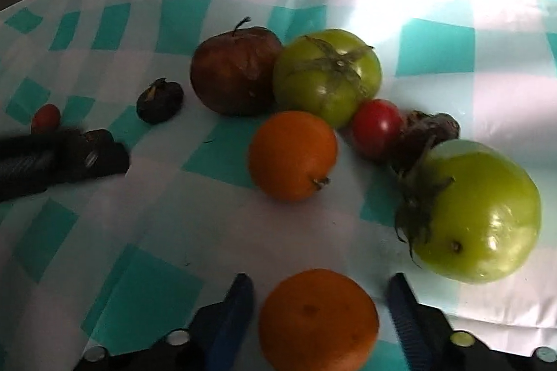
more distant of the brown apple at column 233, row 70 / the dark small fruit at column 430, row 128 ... The brown apple.
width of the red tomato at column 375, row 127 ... 24 mm.
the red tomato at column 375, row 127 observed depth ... 148 mm.
